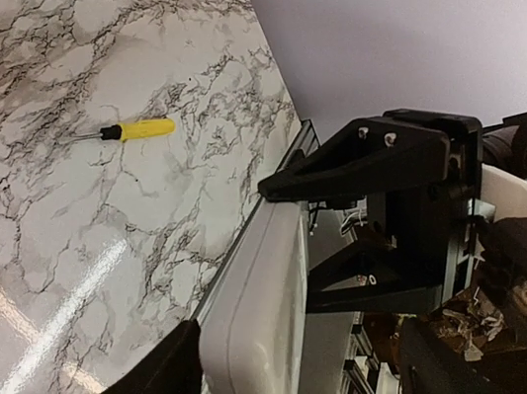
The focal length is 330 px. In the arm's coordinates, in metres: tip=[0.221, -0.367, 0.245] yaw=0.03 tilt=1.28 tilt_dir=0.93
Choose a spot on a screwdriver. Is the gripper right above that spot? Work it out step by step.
Screwdriver: pixel (148, 127)
Where the gripper would land: (28, 293)
Gap right in the picture ~ 0.085 m
Gap up in the picture ~ 0.184 m
Picture right, in the arm's axes = (cos(yaw), sin(yaw)) = (cos(0.03), sin(0.03)) = (1.000, 0.030)
Picture up, in the arm's axes = (-sin(yaw), cos(yaw)) = (-0.030, 1.000)
Move = gap right * picture right + gap up * picture up = 0.085 * (1.000, 0.030) + 0.184 * (-0.030, 1.000) = (0.079, 0.187) m
New position = tip + move = (0.221, -0.367) + (0.079, 0.187) = (0.300, -0.180) m
Distance to move = sqrt(0.079**2 + 0.187**2) = 0.203 m
Lined up (within 0.02 m)? 0.203 >= 0.02, so no
